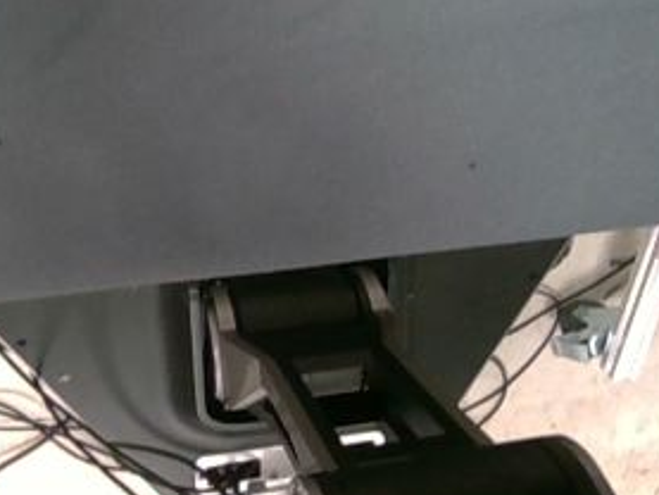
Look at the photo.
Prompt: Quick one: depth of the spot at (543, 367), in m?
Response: 1.512

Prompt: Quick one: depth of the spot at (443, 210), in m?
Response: 0.230

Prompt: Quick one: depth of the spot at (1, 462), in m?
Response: 1.311

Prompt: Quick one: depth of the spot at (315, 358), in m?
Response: 0.796

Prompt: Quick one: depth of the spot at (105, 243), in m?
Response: 0.207

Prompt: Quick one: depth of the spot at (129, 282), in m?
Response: 0.213

